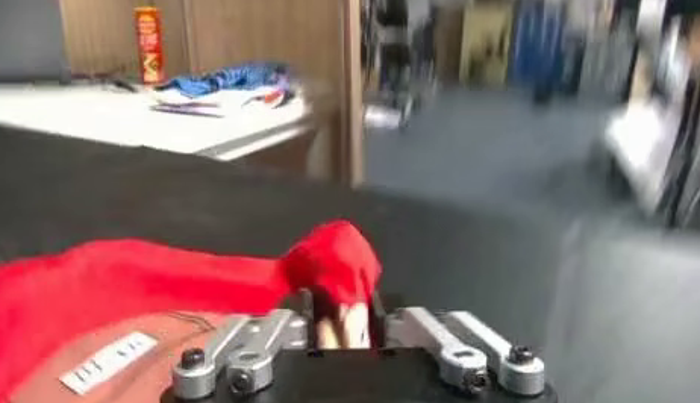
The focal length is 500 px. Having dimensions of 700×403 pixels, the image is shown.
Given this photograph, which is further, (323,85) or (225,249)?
(323,85)

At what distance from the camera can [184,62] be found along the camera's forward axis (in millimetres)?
1499

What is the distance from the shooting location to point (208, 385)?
14.6cm

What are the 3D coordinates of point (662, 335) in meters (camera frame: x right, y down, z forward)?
(0.148, 0.063, 0.246)

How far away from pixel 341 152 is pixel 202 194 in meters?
0.714

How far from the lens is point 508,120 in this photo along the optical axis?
9.824ft

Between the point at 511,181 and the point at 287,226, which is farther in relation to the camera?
the point at 511,181

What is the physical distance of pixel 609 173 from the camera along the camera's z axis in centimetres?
215.4

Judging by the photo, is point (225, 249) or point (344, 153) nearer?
point (225, 249)

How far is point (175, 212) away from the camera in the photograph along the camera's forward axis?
0.497 m

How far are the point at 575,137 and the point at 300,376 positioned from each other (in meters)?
2.688

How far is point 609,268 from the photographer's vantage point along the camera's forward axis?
0.975 feet

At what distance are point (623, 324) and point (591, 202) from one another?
188.9cm

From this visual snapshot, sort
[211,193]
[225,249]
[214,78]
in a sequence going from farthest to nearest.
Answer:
1. [214,78]
2. [211,193]
3. [225,249]

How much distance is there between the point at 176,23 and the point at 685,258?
146.8 cm

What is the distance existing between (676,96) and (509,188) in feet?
4.025

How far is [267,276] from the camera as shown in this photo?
0.274 m

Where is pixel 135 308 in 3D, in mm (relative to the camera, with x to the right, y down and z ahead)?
(-118, 59, 268)

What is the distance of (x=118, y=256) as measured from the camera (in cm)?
26.7

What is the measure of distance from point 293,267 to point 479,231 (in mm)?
158

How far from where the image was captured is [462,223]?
1.229 feet

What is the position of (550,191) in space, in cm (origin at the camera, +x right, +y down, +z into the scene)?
(82.4, -4.3, 211.0)

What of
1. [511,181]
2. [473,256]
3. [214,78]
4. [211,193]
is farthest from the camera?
[511,181]
